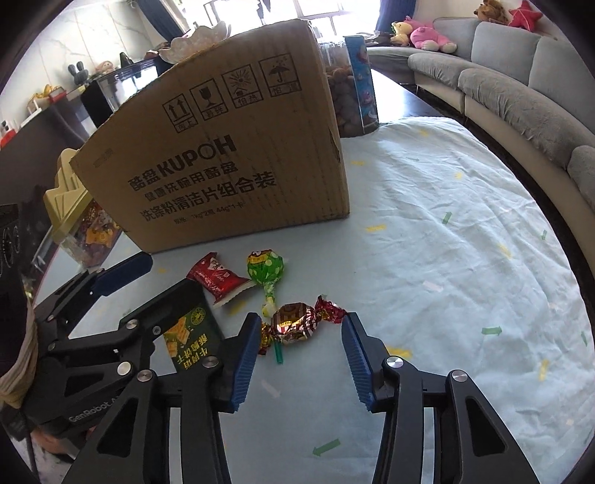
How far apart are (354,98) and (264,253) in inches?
8.66

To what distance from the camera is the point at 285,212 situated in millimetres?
174

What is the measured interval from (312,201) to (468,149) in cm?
21.2

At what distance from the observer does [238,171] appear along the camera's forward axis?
0.142m

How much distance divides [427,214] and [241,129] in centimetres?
14.9

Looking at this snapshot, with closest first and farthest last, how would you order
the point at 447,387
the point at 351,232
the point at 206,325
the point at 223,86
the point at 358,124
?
the point at 447,387 < the point at 223,86 < the point at 206,325 < the point at 351,232 < the point at 358,124

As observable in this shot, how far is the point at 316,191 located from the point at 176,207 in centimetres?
11.4

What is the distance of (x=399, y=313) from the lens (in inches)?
4.89

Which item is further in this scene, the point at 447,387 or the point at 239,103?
the point at 239,103

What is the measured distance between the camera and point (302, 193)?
0.518 feet

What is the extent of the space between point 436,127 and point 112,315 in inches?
17.88

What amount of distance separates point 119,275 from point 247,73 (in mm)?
163

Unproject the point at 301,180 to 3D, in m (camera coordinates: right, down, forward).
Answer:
(0.000, -0.051, 0.149)

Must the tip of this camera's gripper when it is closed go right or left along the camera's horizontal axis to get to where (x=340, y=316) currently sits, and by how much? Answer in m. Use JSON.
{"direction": "right", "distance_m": 0.022}

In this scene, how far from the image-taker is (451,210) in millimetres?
157

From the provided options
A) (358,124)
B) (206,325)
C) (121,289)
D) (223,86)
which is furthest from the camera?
(358,124)

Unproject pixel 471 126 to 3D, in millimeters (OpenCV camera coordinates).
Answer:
(870, -661, 783)

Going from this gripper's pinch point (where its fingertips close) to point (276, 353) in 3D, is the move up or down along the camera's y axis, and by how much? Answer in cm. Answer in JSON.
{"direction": "down", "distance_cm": 2.1}

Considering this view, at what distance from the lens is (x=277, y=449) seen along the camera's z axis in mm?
93

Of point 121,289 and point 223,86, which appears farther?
point 121,289

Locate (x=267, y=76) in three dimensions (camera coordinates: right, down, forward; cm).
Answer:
(-1.7, -9.2, 9.0)

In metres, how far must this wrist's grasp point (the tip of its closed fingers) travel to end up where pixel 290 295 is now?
0.026

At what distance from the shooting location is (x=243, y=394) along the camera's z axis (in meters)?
0.074

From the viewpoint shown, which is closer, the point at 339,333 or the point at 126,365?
the point at 126,365

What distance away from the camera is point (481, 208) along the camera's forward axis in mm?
148

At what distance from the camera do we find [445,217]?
0.508ft

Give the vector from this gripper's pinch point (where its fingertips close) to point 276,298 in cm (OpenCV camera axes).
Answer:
(-1.7, -0.8, 2.4)
